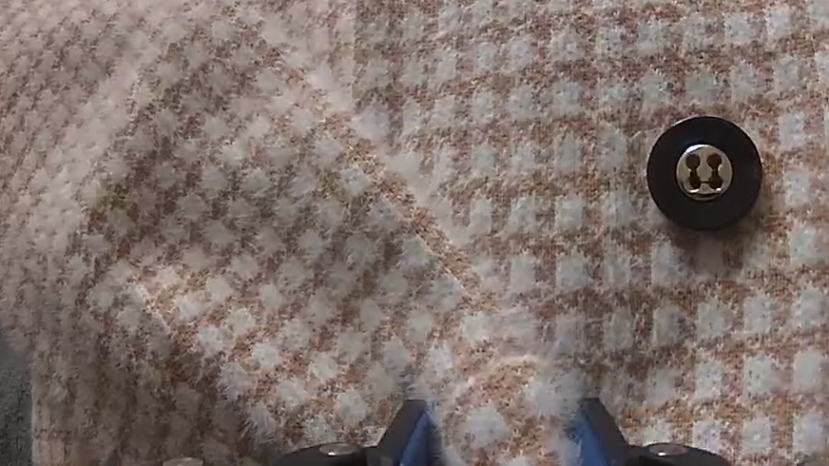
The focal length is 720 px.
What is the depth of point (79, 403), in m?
0.177
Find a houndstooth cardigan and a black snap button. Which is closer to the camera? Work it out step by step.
Houndstooth cardigan: pixel (350, 18), depth ≈ 20.5 cm
Black snap button: pixel (703, 164), depth ≈ 16.0 cm
Comparison: 16.0 < 20.5
Closer: black snap button
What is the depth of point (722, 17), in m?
0.166
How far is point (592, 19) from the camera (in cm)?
17.9
